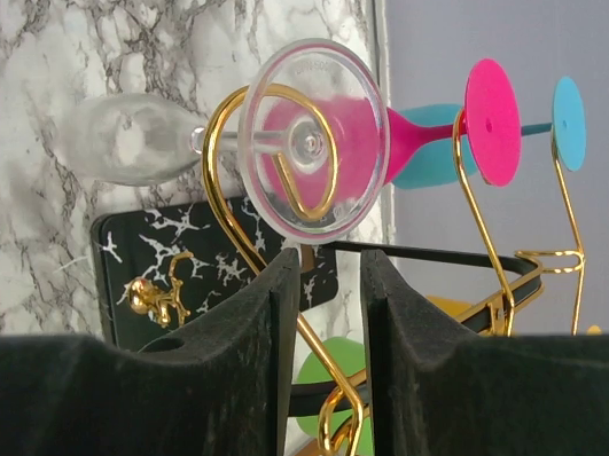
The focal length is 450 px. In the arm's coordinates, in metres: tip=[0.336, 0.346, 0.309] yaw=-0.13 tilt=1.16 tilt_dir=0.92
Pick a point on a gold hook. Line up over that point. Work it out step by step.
Gold hook: pixel (328, 359)
Where the gripper would land: (44, 235)
Error right in the image: about 0.011 m
Error up in the image: about -0.039 m
Image right, in the arm's axes = (cos(yaw), sin(yaw)) = (cos(-0.13), sin(-0.13)) = (0.992, -0.130)
Image up, in the arm's axes = (-sin(yaw), cos(yaw)) = (0.130, 0.992)
Move = error right * image right + error up * image up = 0.011 * (0.992, -0.130) + (-0.039) * (0.130, 0.992) = (0.006, -0.040) m
Target = tip + move = (0.336, 0.346) + (0.006, -0.040) = (0.342, 0.306) m
Distance to move = sqrt(0.006^2 + (-0.040)^2) = 0.040 m
Lined up before the move (within 0.02 m)? 0.040 >= 0.02, so no
